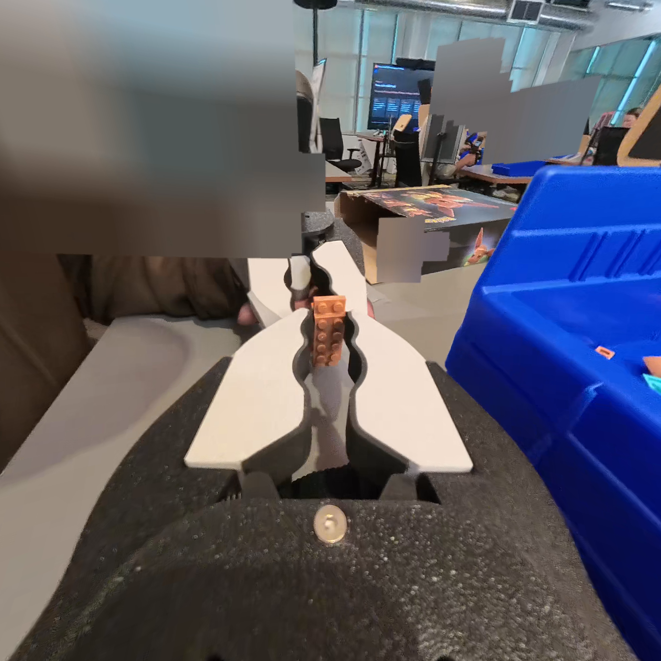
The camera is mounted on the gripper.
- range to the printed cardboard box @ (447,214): 45.4 centimeters.
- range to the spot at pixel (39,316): 24.0 centimeters.
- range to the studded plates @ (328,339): 14.4 centimeters.
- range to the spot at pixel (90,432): 20.9 centimeters.
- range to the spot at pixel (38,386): 23.3 centimeters.
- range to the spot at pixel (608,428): 8.7 centimeters.
